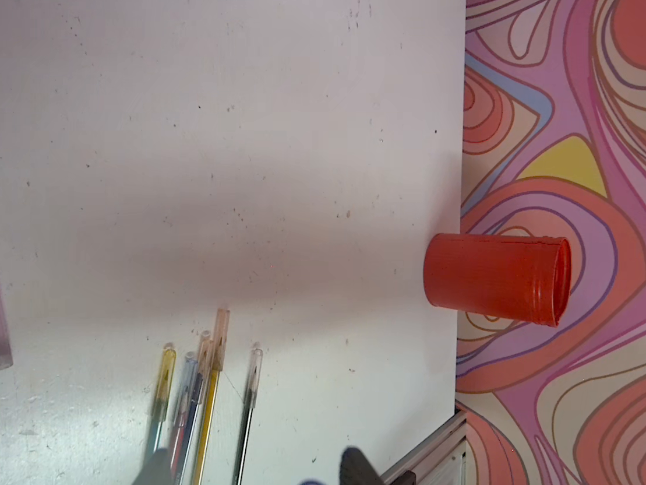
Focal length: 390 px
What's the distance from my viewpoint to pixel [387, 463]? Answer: 53.5 cm
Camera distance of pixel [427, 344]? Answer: 61.2 cm
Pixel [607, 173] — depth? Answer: 62.5 cm
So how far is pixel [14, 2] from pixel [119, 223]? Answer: 12.8 cm
